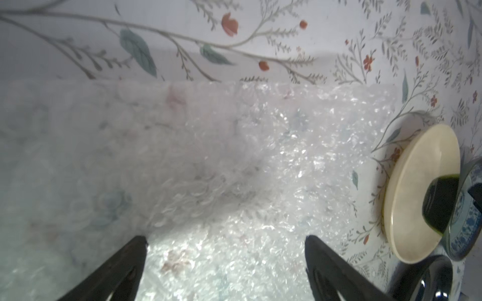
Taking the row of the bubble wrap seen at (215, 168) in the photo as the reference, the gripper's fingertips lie below it.
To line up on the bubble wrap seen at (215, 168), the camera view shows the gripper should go up.
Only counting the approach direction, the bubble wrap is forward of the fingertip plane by 2.5 centimeters.
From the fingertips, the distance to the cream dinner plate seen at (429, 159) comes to 25.3 centimeters.
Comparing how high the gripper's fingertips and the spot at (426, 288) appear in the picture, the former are higher.
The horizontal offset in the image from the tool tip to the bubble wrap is 1.1 centimeters to the left.
